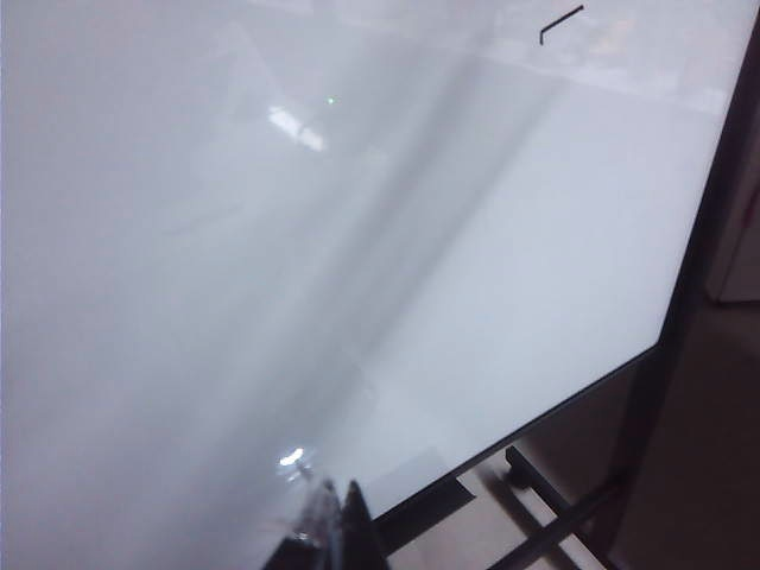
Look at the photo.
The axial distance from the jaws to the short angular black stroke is 12.3 inches.
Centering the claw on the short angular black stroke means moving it 4.4 inches to the right and 2.4 inches up.
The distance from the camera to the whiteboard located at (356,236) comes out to 13.6 inches.
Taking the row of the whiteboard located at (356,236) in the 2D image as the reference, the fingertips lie below it.
